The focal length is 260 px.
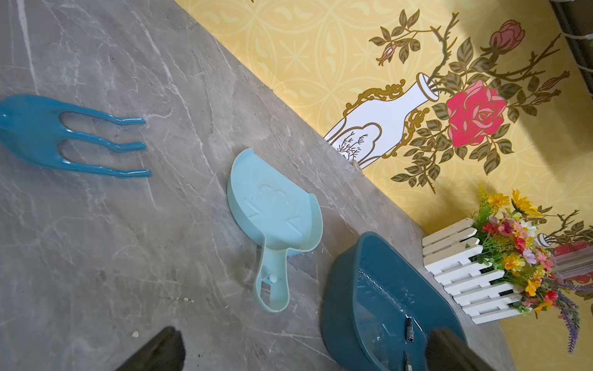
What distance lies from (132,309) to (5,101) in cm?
17.7

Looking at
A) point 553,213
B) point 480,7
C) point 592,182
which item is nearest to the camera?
point 480,7

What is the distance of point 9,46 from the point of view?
23.6 centimetres

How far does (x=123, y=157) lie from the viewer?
252 millimetres

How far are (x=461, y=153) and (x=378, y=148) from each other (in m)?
0.178

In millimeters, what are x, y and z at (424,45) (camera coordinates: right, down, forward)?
(222, -226, 453)

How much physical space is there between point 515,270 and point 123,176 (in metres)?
0.660

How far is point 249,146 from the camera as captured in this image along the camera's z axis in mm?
382

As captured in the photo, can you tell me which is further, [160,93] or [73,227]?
[160,93]

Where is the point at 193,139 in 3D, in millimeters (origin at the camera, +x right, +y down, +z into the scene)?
(-125, -52, 320)

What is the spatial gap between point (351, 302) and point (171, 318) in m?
0.169

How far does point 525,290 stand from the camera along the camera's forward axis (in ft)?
1.575

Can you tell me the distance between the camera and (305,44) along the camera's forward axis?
1.567ft

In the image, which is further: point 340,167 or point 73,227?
point 340,167

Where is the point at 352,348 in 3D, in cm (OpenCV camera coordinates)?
(5.8, 15.6, 25.6)

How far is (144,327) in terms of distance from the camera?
0.197 m

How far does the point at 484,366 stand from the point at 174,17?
20.31 inches

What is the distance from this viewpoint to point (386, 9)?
1.414 feet

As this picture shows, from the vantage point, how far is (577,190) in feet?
1.894

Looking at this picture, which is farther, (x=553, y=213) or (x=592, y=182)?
(x=553, y=213)

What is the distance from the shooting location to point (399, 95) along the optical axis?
51.0 cm

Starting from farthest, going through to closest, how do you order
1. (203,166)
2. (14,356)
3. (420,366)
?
1. (420,366)
2. (203,166)
3. (14,356)

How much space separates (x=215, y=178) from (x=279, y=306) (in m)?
0.158
